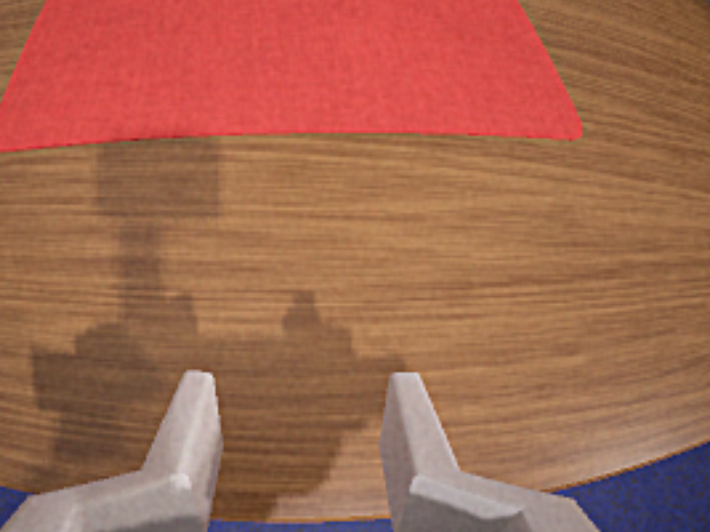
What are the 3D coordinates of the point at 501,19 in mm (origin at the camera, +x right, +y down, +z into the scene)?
(99, -154, 254)

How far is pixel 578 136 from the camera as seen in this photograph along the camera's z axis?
0.740 ft

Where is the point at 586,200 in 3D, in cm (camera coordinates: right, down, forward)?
(11.8, -3.1, 21.1)

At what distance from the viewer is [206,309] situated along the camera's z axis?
162mm

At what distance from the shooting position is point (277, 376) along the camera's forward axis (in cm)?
15.8

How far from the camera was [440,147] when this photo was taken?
0.678 feet

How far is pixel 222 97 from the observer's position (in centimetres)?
19.6

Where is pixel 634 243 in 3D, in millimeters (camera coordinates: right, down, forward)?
(146, -9, 208)

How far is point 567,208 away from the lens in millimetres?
207

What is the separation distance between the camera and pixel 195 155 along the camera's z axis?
0.184 m

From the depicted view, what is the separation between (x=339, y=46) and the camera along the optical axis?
0.220 m

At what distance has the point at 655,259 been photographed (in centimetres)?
20.7
